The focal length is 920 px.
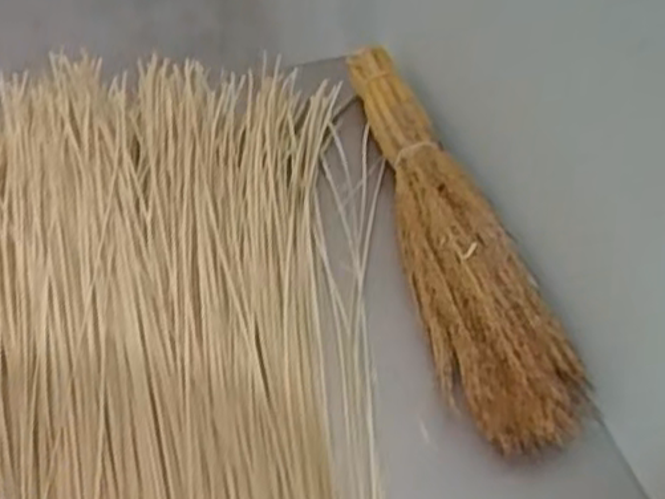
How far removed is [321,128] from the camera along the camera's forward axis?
32.00 inches

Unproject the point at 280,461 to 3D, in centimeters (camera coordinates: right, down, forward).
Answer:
(-3.4, 13.8, 60.3)

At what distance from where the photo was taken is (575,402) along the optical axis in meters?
0.639

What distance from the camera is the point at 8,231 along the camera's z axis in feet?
2.360

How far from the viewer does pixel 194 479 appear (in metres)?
0.595

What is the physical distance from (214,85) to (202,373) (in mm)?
278

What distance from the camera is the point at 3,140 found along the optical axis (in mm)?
751

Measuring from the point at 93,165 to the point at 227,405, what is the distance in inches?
9.24

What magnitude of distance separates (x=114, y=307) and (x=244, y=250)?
11.2cm

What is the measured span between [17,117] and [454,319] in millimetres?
400

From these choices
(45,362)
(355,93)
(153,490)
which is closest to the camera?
(153,490)

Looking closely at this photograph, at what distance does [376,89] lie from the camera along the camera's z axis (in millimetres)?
835

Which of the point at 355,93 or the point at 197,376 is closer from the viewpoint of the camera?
the point at 197,376

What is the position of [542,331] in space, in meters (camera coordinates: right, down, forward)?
(0.146, 0.057, 0.644)

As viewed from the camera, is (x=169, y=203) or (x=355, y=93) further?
(x=355, y=93)

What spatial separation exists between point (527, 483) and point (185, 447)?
238 mm

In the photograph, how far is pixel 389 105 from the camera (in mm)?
824

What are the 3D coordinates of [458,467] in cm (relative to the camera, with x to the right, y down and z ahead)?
(8.9, 15.4, 65.3)

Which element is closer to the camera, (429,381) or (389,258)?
(429,381)

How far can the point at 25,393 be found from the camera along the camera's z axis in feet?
2.115

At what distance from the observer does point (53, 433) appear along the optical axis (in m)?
0.621

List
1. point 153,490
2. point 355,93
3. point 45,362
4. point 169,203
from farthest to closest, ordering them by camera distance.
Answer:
1. point 355,93
2. point 169,203
3. point 45,362
4. point 153,490

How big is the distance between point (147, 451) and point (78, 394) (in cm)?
6.6
